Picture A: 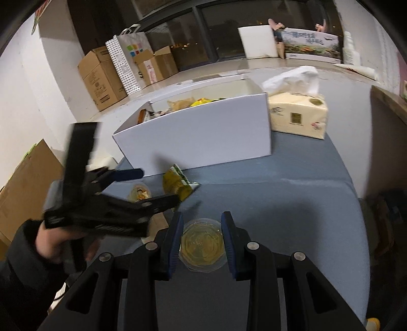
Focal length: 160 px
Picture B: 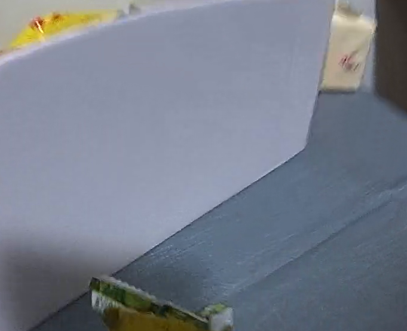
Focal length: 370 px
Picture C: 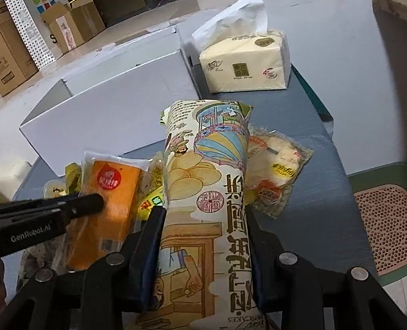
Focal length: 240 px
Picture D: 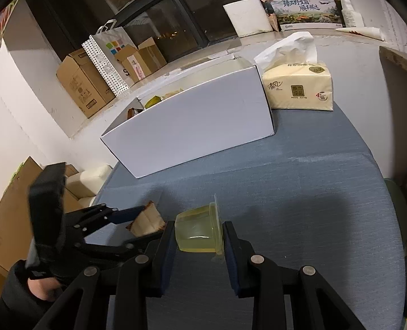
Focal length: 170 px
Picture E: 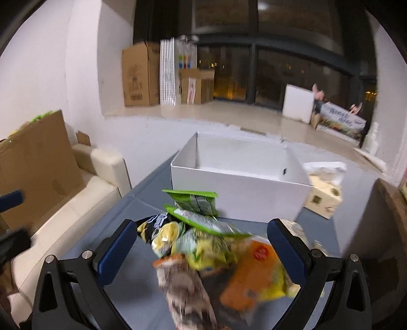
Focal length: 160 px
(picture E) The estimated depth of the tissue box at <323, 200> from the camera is 306 mm.
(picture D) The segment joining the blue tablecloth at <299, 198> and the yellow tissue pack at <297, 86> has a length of 205 mm.
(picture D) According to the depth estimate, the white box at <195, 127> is 266 mm from the camera.
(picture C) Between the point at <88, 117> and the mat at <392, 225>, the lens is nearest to the point at <88, 117>.
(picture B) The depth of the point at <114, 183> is 142 mm.
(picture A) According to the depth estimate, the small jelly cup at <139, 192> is 267 mm from the camera.
